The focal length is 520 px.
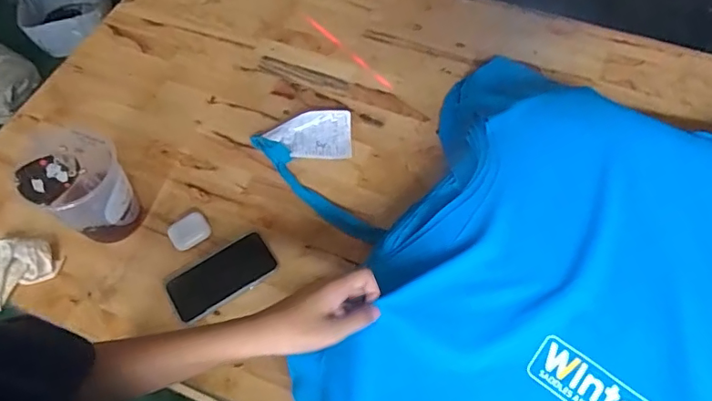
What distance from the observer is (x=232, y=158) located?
80.1 cm

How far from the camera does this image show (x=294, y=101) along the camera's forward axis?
2.800 feet

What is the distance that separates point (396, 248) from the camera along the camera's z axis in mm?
601

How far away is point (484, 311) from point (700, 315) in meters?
0.220

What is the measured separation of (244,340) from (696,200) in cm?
52.3

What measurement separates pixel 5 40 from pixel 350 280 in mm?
2377

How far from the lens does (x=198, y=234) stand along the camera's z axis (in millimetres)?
724

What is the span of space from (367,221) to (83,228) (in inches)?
14.55

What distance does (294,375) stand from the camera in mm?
559

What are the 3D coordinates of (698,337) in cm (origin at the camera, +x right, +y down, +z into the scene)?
(34.4, 13.7, 51.2)

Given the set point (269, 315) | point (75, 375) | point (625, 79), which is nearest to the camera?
point (75, 375)

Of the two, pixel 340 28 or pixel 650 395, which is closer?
pixel 650 395

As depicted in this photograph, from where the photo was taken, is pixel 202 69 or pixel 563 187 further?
pixel 202 69

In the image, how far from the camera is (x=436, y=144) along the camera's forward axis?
2.635 ft

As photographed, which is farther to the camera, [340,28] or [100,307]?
[340,28]

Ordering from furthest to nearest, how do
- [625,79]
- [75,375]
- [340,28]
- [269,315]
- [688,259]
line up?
[340,28] > [625,79] > [688,259] > [269,315] > [75,375]

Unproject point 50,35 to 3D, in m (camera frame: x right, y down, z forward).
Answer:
(-1.117, -0.604, 1.925)

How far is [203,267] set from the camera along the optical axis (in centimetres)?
70.9

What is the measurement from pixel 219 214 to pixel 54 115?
34.2 cm

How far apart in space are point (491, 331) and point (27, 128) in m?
0.779

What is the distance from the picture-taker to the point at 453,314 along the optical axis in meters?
0.523

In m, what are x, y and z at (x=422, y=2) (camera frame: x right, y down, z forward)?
(0.123, -0.362, 0.950)

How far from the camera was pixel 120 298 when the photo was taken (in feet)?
2.283
